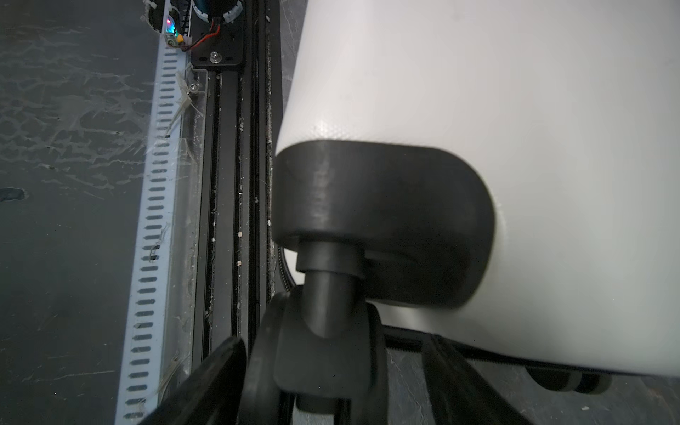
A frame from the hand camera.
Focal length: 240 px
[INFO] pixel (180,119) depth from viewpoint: 31cm
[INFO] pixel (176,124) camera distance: 31cm
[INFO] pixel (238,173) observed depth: 31cm
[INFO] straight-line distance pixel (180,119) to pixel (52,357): 28cm
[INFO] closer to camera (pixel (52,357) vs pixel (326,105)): pixel (326,105)
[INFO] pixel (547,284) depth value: 8cm
